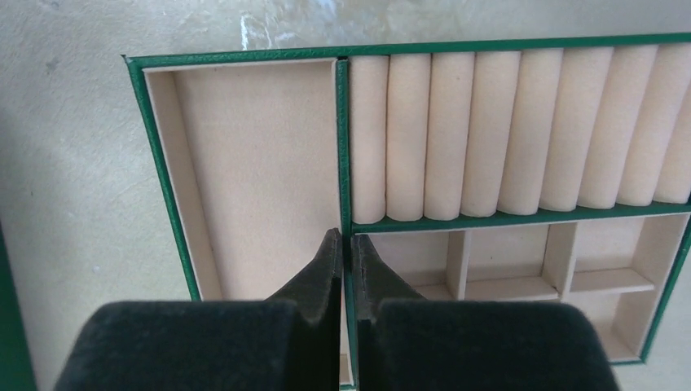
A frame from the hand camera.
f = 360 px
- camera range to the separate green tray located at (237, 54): 0.115m.
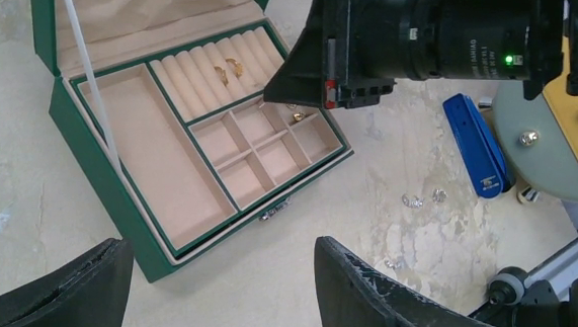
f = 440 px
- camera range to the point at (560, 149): 0.621m.
